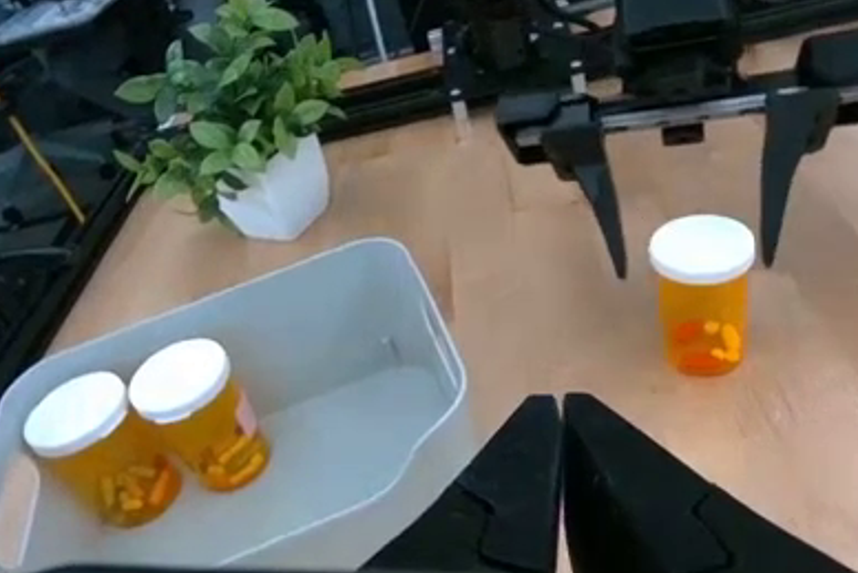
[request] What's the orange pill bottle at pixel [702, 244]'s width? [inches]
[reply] ~1.5 in
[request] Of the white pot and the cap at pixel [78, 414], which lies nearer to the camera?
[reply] The cap
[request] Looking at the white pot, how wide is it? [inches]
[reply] ~3.0 in
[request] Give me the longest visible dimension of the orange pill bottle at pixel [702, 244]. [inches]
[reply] ~3.0 in
